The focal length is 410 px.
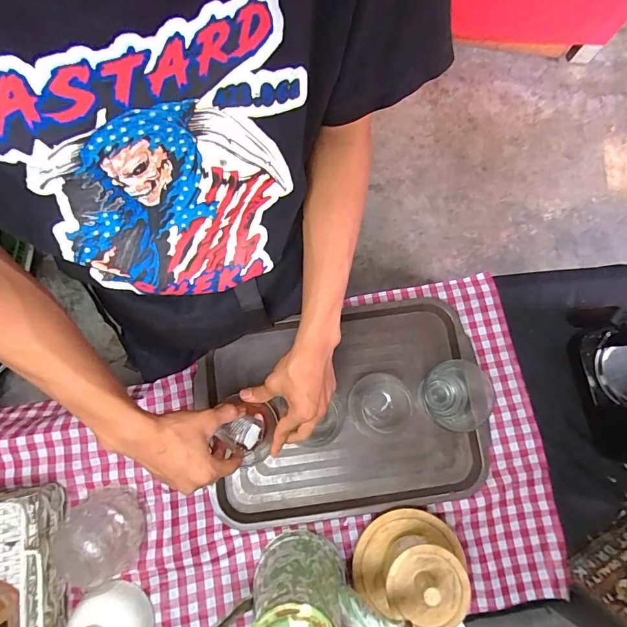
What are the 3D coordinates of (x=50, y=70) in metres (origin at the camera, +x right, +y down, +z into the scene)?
(-0.143, -0.133, 0.225)

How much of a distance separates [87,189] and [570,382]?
2.260 feet

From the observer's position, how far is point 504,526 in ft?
2.00

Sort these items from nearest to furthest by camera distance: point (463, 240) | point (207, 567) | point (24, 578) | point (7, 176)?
point (7, 176)
point (24, 578)
point (207, 567)
point (463, 240)

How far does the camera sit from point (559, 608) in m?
0.57

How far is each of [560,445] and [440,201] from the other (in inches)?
38.53

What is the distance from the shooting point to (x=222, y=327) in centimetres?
49.3

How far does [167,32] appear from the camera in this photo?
0.754 feet

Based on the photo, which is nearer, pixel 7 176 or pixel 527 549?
pixel 7 176

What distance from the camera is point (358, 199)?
42.9cm

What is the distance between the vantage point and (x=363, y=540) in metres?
0.58

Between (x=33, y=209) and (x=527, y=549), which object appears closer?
(x=33, y=209)

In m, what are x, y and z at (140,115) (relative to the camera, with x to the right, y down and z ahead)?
(-0.115, -0.132, 0.274)

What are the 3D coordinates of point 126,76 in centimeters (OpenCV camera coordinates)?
(-11.0, -14.0, 24.2)

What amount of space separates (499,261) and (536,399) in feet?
2.74

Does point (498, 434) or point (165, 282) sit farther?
point (498, 434)

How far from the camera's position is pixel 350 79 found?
0.33 metres

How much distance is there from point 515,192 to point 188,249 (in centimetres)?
130.5

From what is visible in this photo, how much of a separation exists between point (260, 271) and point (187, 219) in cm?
8.9

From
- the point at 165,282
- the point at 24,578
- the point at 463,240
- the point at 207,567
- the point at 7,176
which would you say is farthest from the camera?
the point at 463,240

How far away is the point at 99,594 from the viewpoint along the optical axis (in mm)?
535

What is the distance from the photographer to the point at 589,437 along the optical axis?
2.049ft

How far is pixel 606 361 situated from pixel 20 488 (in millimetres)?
882
